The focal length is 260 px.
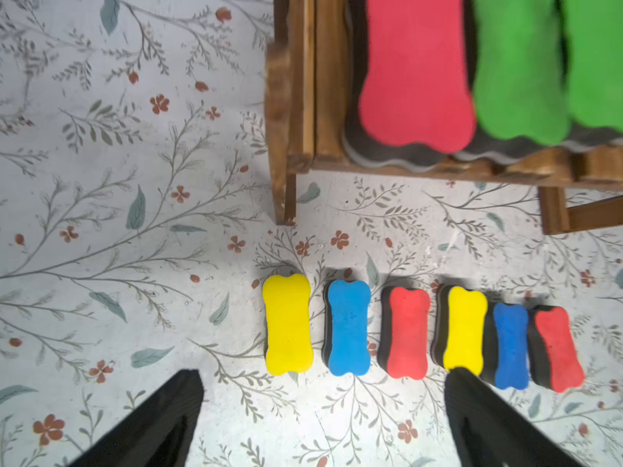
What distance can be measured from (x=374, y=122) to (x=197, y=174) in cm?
19.7

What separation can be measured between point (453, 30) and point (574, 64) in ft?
0.148

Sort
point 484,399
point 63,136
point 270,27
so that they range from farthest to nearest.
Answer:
point 270,27 > point 63,136 > point 484,399

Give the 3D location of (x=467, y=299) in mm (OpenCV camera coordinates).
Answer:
(140, 55, 231)

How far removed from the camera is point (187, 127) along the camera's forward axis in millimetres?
236

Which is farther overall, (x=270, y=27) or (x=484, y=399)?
(x=270, y=27)

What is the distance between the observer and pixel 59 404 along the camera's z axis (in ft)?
0.646

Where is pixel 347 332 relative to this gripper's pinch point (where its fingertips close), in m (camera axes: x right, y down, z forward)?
(0.027, 0.025, 0.118)

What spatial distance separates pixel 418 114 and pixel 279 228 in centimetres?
17.3

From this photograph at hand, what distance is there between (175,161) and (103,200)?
0.205 ft

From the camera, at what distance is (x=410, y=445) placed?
22.7 cm

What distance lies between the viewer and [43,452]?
19.2 centimetres

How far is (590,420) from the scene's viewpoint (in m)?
0.252

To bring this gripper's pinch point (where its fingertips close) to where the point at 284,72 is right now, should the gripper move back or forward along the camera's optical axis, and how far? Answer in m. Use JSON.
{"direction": "back", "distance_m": 0.023}

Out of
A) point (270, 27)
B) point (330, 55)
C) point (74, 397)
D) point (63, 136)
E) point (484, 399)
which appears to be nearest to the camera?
point (484, 399)

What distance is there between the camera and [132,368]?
206 millimetres

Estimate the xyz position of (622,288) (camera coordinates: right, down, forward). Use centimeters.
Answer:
(34.1, 5.7, 27.7)

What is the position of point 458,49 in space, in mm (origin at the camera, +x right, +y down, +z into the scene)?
(46, -54, 80)

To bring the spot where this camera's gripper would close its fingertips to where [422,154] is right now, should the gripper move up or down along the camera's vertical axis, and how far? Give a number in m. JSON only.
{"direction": "up", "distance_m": 0.074}

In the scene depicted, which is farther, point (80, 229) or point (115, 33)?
point (115, 33)

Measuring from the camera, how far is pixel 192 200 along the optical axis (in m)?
0.229

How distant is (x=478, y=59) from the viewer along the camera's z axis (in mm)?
81

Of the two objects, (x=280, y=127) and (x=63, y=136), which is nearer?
(x=280, y=127)

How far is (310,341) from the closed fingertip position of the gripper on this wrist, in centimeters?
11.8

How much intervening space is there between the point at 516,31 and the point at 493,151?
3.5cm

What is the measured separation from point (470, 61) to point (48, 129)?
0.301 m

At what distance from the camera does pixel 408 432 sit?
22.8cm
